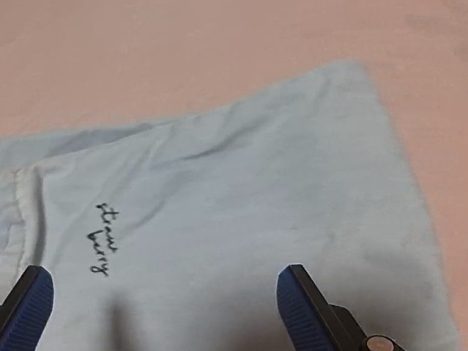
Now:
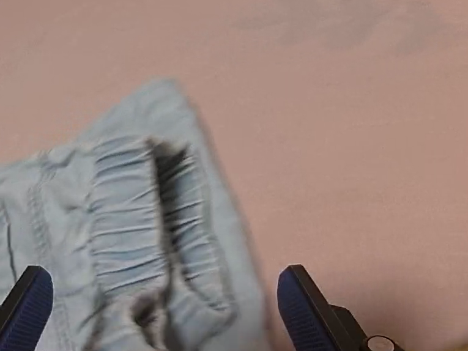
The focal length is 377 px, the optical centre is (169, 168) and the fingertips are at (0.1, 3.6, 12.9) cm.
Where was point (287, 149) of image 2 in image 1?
out of view
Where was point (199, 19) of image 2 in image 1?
[364, 6]
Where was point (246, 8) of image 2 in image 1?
[414, 7]
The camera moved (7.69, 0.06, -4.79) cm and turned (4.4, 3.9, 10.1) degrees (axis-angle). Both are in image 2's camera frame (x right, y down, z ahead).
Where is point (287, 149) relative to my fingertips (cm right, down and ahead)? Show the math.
Match in image 1: out of view, so can't triangulate
Depth ~ 19.5 cm
Right of the camera ~ 6.3 cm
Down from the camera ~ -1.0 cm
From the fingertips = (right, down, depth) - fingertips = (6.3, -1.0, 19.5) - (0.1, 3.6, 12.9) = (6.2, -4.6, 6.6) cm
Between the fingers? no
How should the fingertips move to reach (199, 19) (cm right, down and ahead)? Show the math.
Match in image 1: (364, 6)
Lens distortion: too large to triangulate
Depth ~ 28.2 cm
Right of the camera ~ 2.4 cm
Down from the camera ~ -11.8 cm
From the fingertips = (right, down, depth) - fingertips = (2.4, -11.8, 28.2) - (0.1, 3.6, 12.9) = (2.3, -15.4, 15.3) cm
Between the fingers? no
